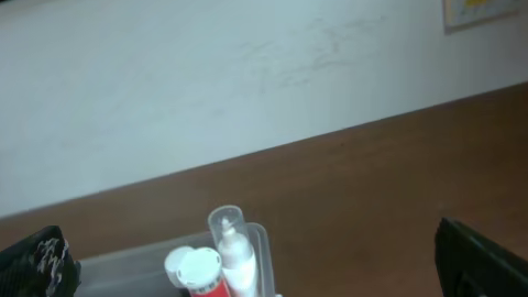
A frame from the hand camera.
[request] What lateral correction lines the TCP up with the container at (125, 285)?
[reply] 121 mm to the left.
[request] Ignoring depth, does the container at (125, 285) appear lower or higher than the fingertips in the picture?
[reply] The container at (125, 285) is lower in the picture.
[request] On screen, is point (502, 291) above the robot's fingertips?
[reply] No.
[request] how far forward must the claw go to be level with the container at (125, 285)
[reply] About 199 mm, forward only.
